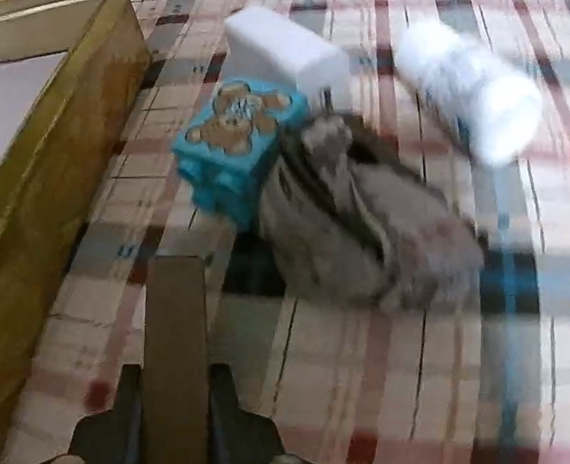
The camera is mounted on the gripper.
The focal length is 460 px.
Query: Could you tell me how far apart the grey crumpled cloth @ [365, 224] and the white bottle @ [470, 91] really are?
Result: 6.5 centimeters
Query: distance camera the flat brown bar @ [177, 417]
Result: 9.3 centimeters
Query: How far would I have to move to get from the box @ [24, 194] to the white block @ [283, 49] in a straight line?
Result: 10.0 centimeters
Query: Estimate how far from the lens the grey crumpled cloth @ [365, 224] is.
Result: 11.3 centimeters
